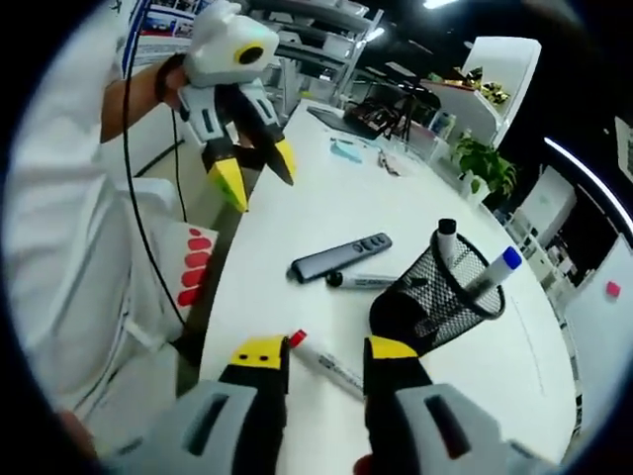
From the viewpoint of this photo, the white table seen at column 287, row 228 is 9 in away.
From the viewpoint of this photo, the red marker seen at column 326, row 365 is 5 in away.
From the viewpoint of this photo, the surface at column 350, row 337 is 7 in away.
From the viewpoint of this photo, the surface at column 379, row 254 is 10 in away.
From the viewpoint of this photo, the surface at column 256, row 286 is 7 in away.
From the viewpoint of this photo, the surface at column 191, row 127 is 5 in away.
